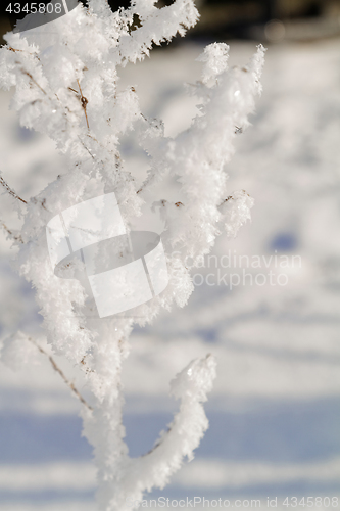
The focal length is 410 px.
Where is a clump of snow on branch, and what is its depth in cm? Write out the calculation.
Pixel: (236, 212)
Opposite edges: (228, 235), (243, 190)
Span in the image = sqrt((243 - 228)^2 + (235 - 190)^2) = 47 px
Physical span: about 2.0 cm
Depth = focal length * physical span / span in the image = 410 * 2.0 / 47 = 17.4 cm
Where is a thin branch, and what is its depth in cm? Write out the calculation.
Pixel: (61, 374)
Opposite edges: (31, 337), (91, 410)
Span in the image = sqrt((91 - 31)^2 + (410 - 337)^2) = 94 px
Physical span: about 4.0 cm
Depth = focal length * physical span / span in the image = 410 * 4.0 / 94 = 17.4 cm
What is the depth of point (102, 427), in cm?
17.7
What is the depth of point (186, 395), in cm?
16.8
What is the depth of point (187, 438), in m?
0.166
